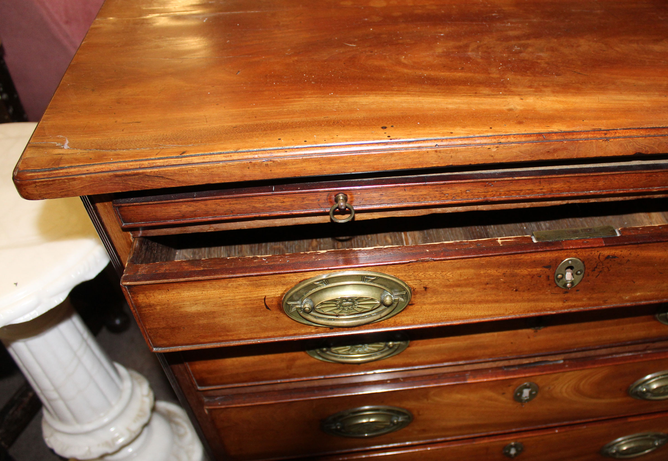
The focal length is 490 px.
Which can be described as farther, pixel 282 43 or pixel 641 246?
pixel 282 43

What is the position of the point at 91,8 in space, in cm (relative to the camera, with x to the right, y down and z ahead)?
(-50, -45, 100)

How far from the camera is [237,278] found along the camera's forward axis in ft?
1.54

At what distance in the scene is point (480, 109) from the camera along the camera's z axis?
49cm

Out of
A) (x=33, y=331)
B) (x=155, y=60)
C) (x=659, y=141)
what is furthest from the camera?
(x=33, y=331)

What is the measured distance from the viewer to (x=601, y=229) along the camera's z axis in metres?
0.50

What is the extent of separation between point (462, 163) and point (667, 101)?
238 millimetres

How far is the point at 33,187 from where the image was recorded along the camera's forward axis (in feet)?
1.41

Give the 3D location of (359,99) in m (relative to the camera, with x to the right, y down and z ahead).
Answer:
(0.03, -0.14, 0.50)

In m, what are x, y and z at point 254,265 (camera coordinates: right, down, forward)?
(-0.08, 0.03, 0.47)

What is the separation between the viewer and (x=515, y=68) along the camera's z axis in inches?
21.7

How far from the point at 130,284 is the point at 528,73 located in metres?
0.47

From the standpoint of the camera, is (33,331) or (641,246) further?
(33,331)

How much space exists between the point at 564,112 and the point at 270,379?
49cm

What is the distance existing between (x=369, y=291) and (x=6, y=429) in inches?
38.6

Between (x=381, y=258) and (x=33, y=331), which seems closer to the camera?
(x=381, y=258)

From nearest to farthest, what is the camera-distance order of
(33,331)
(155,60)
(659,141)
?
(659,141) → (155,60) → (33,331)

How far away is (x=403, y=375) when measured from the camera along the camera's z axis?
0.69 metres

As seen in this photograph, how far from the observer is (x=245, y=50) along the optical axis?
59cm

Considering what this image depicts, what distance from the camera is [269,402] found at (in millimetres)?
677

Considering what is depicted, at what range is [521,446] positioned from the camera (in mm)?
812

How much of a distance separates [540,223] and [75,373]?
741 mm

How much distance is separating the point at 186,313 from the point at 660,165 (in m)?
0.51
